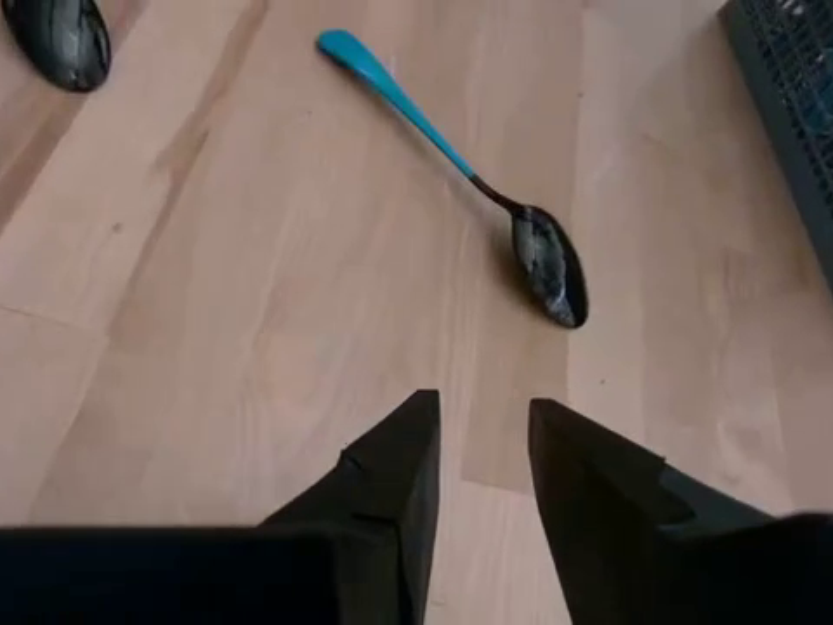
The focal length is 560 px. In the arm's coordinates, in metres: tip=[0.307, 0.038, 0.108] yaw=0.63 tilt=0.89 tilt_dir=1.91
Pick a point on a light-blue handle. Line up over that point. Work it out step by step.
Light-blue handle: at (339, 44)
Going straight down, the gripper lands at: (353, 503)
Offset right in the image ≈ -0.029 m
Offset up in the image ≈ 0.219 m
Image right, in the arm's axes = (cos(yaw), sin(yaw)) = (cos(0.63), sin(0.63)) = (0.808, 0.589)
Image up, in the arm's axes = (-sin(yaw), cos(yaw)) = (-0.589, 0.808)
Move = offset right · image right + offset up · image up = -0.029 · (0.808, 0.589) + 0.219 · (-0.589, 0.808) = (-0.152, 0.160) m
Target = tip + move = (0.307, 0.038) + (-0.152, 0.160) = (0.155, 0.198) m
Distance to move = √((-0.152)² + 0.160²) = 0.221 m
Lined up before the move (within 0.02 m)? 0.221 ≥ 0.02, so no
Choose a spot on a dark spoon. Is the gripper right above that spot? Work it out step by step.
Dark spoon: at (58, 26)
Going straight down, the gripper lands at: (353, 503)
Offset right in the image ≈ -0.139 m
Offset up in the image ≈ 0.169 m
Image right, in the arm's axes = (cos(yaw), sin(yaw)) = (cos(0.63), sin(0.63)) = (0.808, 0.589)
Image up, in the arm's axes = (-sin(yaw), cos(yaw)) = (-0.589, 0.808)
Move = offset right · image right + offset up · image up = -0.139 · (0.808, 0.589) + 0.169 · (-0.589, 0.808) = (-0.212, 0.055) m
Target = tip + move = (0.307, 0.038) + (-0.212, 0.055) = (0.095, 0.093) m
Distance to move = √((-0.212)² + 0.055²) = 0.219 m
Lined up (within 0.02 m)? 0.219 ≥ 0.02, so no
